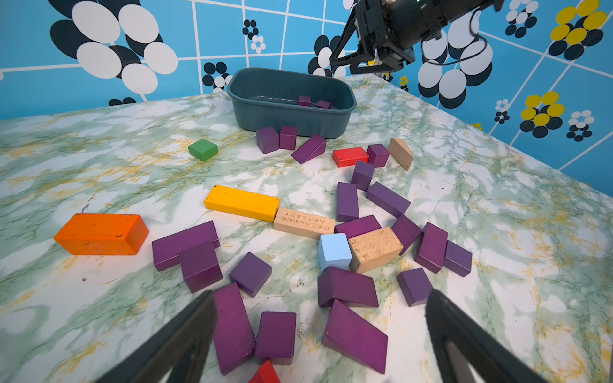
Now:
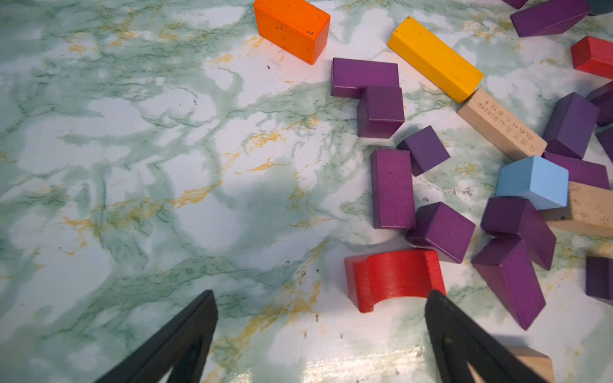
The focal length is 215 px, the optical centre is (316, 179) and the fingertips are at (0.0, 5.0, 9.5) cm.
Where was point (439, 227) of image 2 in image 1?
[266, 335]
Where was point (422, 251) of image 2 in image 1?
[258, 368]
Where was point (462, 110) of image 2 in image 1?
[275, 226]
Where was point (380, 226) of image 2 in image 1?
[223, 370]
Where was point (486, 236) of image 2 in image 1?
[326, 310]
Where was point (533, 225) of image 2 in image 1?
[345, 282]
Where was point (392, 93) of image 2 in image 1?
[205, 247]
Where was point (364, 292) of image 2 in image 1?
out of view
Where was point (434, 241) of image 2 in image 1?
[264, 351]
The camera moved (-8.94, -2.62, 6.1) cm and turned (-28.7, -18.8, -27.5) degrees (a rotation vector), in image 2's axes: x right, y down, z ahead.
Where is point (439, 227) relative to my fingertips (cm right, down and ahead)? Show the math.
Match in image 1: (266, 335)
Lens distortion: small
Without the rotation = (266, 335) rotated by (28.7, 18.8, 27.5) degrees = (309, 190)
Disparity in x = 309 - 439 = -130 px
Pixels from centre = 309 - 316 = -7 px
Depth = (focal length * move right - pixels from centre * move ahead) / disparity = (215 * (-8.94) - (-7) * 6.1) / (-130) = (-1922.1 - (-42.7)) / (-130) = -1879.4 / (-130) = 14.5 cm
Right of the camera = (x - centre x) * depth / focal length = (439 - 316) * 14.5 / 215 = 8.3 cm
Down from the camera = (y - centre y) * depth / focal length = (227 - 179) * 14.5 / 215 = 3.2 cm
From the fingertips = (right, down, depth) - fingertips = (8.3, 3.2, 14.5) - (0.0, 5.0, 9.5) = (8.3, -1.8, 5.0) cm
Is that point where the fingertips would close? no
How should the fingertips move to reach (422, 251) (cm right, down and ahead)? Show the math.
Match in image 1: (258, 368)
Lens distortion: small
Without the rotation = (258, 368) rotated by (28.7, 18.8, 27.5) degrees = (295, 205)
Disparity in x = 295 - 422 = -127 px
Pixels from centre = 295 - 316 = -21 px
Depth = (focal length * move right - pixels from centre * move ahead) / disparity = (215 * (-8.94) - (-21) * 6.1) / (-127) = (-1922.1 - (-128.1)) / (-127) = -1794 / (-127) = 14.1 cm
Right of the camera ~ 6.9 cm
Down from the camera ~ 4.4 cm
From the fingertips = (right, down, depth) - fingertips = (6.9, 4.4, 14.1) - (0.0, 5.0, 9.5) = (6.9, -0.6, 4.6) cm
Is that point where the fingertips would close? no
